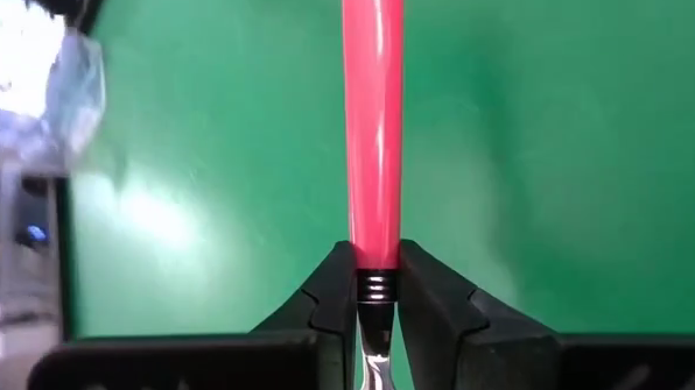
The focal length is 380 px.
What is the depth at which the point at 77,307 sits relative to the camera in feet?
1.553

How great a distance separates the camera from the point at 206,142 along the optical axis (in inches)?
11.77

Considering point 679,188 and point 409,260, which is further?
point 679,188

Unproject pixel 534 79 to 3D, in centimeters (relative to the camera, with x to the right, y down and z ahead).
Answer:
(7.1, -4.4, 14.3)

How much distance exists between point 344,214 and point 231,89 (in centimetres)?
15.1

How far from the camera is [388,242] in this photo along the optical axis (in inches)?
3.86

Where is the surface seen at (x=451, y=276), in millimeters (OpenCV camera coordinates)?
(22, 18, 82)

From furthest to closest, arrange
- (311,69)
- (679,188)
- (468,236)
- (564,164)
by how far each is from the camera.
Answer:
(311,69) > (468,236) > (564,164) > (679,188)

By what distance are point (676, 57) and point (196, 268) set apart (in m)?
0.296

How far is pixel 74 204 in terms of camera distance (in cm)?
52.9

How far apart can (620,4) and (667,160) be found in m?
0.055

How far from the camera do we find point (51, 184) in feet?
1.861

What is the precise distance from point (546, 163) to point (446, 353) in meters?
0.098

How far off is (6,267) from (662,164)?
69.8 centimetres

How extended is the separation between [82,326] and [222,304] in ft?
1.034

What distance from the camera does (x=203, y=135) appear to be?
11.98 inches

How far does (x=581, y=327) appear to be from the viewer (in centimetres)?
12.6

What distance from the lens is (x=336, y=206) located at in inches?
7.97

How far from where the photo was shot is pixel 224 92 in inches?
11.38

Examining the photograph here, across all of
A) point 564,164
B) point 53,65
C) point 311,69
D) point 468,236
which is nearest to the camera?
point 564,164

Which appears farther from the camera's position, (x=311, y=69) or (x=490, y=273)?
(x=311, y=69)

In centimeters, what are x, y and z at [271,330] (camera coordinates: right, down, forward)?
(-1.2, 2.1, 5.8)
